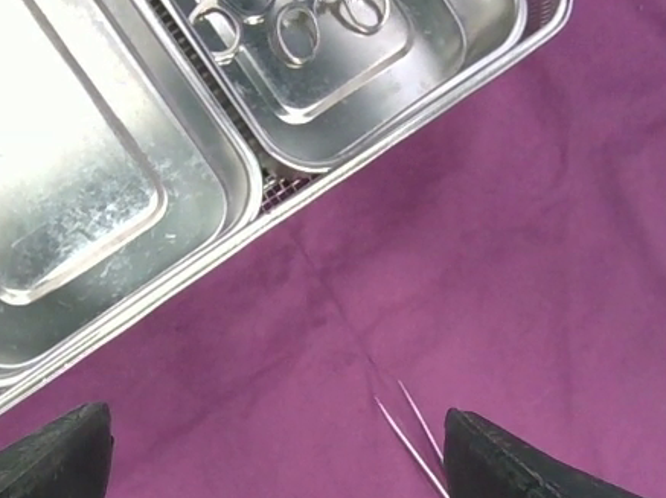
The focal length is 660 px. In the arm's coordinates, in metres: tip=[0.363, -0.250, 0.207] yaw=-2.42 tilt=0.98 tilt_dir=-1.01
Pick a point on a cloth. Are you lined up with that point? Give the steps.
Cloth: at (621, 261)
Spot straight below the gripper: (194, 409)
Offset right in the picture ≈ 0.252 m
Offset up in the picture ≈ 0.086 m
Picture right, in the arm's axes = (cos(yaw), sin(yaw)) = (cos(-2.42), sin(-2.42)) = (-0.751, -0.661)
Picture up, in the arm's axes = (-sin(yaw), cos(yaw)) = (0.661, -0.751)
Move = offset right * picture right + offset up * picture up = 0.252 * (-0.751, -0.661) + 0.086 * (0.661, -0.751) = (-0.132, -0.231) m
Goal = tip + move = (0.363, -0.250) + (-0.132, -0.231) = (0.231, -0.481) m
Length of the move = sqrt((-0.132)^2 + (-0.231)^2) = 0.266 m
Lined up (within 0.02 m)? 0.266 >= 0.02, so no
